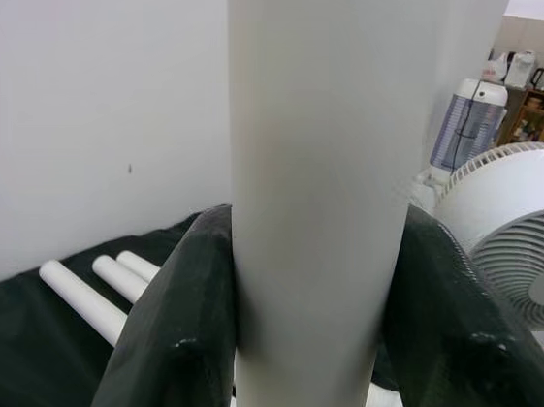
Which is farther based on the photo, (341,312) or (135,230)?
(135,230)

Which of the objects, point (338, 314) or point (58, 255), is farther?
point (58, 255)

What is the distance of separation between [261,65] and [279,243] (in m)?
0.028

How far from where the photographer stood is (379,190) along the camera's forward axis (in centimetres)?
6.1

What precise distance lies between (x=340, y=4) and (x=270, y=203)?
3.0cm

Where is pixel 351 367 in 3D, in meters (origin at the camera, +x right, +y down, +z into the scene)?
(0.015, 0.031, 0.077)

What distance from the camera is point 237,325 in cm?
7.8

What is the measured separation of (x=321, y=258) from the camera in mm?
63

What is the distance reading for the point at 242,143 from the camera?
0.205 ft

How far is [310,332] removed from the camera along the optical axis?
0.070 m

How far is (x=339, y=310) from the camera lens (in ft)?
0.223

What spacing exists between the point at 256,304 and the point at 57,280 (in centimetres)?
45.3

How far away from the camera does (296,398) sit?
7.9 centimetres

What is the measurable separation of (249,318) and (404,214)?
33 millimetres

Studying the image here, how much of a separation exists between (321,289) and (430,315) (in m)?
0.017

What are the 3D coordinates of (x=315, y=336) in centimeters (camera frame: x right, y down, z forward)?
(0.8, 2.3, 7.0)

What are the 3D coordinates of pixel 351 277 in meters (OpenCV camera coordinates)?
(0.013, 0.012, 0.065)

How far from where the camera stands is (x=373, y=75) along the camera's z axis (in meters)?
0.056

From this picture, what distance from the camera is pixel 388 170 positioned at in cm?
6.1
